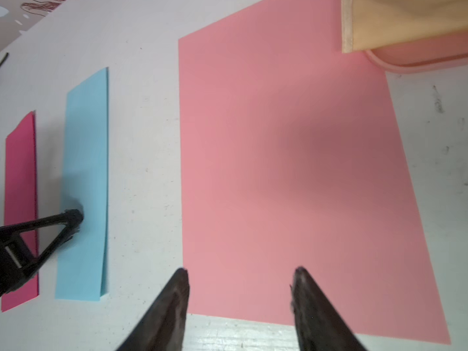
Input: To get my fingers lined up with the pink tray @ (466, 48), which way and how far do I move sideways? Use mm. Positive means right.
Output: +160
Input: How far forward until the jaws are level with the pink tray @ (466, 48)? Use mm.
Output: 114
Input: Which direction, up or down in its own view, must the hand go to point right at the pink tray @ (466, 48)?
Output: up
